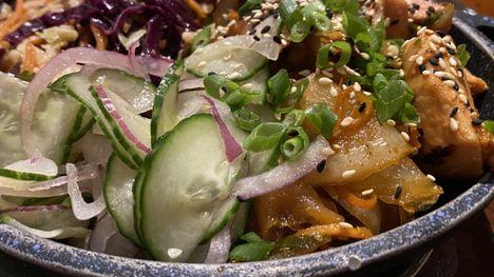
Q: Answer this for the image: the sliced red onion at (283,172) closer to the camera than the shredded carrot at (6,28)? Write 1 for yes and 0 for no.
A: 1
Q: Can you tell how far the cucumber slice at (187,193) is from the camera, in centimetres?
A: I'd say 22.8 cm.
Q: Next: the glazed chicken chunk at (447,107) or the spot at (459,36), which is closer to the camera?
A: Should be the glazed chicken chunk at (447,107).
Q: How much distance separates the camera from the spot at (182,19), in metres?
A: 0.358 m from the camera.
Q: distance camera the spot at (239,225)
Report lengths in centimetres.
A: Depth: 23.5 cm.
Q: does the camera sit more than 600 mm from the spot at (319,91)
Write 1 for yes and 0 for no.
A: 0
